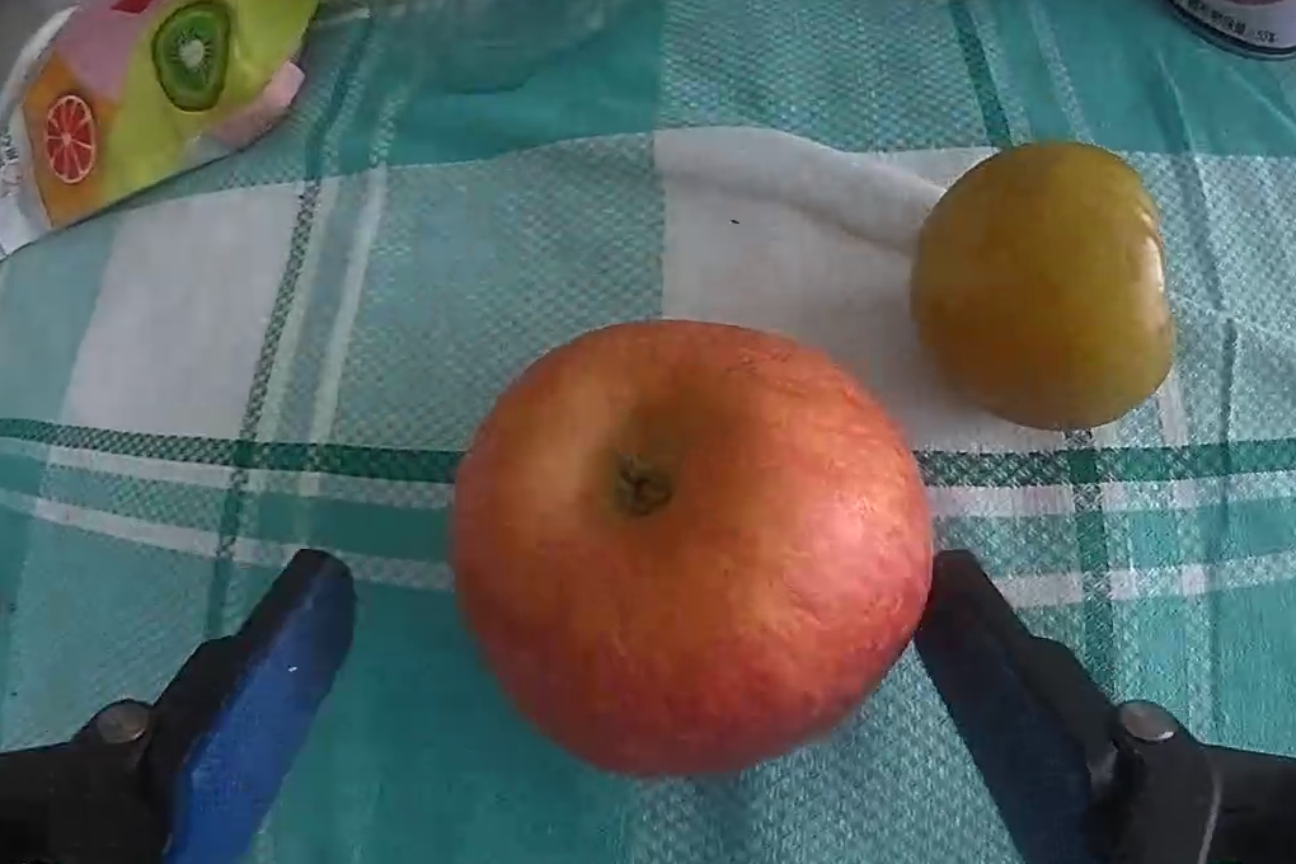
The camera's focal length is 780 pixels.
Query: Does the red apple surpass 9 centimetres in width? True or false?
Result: False
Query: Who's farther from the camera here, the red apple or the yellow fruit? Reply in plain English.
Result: Of the red apple and the yellow fruit, the more distant from the viewpoint is the yellow fruit.
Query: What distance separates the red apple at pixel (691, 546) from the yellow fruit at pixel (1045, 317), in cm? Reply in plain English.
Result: distance from the red apple at pixel (691, 546) to the yellow fruit at pixel (1045, 317) is roughly 6.3 centimetres
